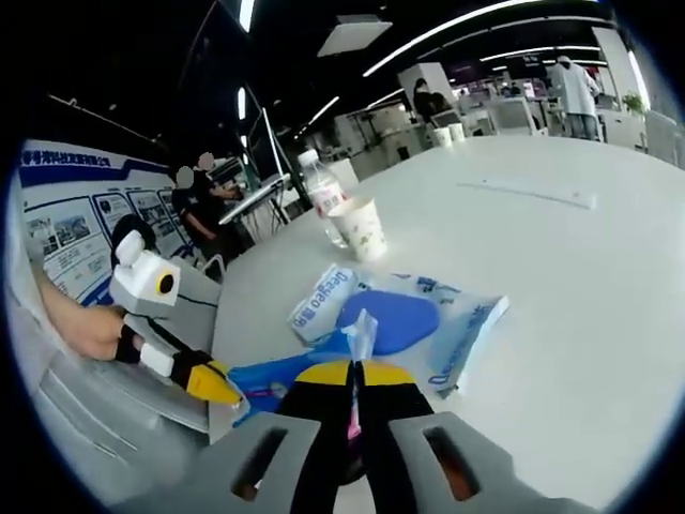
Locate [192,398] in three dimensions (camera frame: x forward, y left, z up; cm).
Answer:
(19.4, 20.6, -17.7)

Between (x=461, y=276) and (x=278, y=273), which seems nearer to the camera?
(x=461, y=276)

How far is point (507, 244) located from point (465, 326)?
135 mm

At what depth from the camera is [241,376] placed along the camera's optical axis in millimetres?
154

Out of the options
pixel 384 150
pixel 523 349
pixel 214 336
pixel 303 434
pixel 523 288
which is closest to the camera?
pixel 303 434

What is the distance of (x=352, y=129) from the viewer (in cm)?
467.5

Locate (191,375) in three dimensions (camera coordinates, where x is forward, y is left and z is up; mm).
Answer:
(135, 135, -95)

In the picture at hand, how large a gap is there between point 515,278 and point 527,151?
559 millimetres

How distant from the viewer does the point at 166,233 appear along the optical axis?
2338 millimetres

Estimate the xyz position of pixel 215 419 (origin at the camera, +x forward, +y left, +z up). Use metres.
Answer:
(0.176, 0.159, -0.182)

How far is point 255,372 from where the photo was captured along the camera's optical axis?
152 millimetres

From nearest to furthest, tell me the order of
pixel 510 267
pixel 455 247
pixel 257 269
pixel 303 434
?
1. pixel 303 434
2. pixel 510 267
3. pixel 455 247
4. pixel 257 269

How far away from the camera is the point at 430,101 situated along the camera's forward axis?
8.156 ft

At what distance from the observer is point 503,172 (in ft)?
1.299

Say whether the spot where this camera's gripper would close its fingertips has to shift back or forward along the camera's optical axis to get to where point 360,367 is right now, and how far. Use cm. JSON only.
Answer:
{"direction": "back", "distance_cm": 2.8}

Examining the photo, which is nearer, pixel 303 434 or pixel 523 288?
pixel 303 434

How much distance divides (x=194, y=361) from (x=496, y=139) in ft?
3.520

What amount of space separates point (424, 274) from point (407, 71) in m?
5.902

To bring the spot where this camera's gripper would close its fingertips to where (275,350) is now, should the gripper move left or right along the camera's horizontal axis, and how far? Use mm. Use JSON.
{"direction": "left", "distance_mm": 105}

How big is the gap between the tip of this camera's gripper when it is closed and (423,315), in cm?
7.9

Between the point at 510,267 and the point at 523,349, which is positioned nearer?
the point at 523,349

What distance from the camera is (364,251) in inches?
12.58

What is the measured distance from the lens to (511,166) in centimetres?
40.9

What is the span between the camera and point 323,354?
0.475 ft

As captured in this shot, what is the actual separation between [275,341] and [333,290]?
99mm

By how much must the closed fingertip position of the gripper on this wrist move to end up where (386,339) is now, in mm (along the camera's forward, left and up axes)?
(53, -17, -11)

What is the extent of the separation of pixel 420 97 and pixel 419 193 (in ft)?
10.586
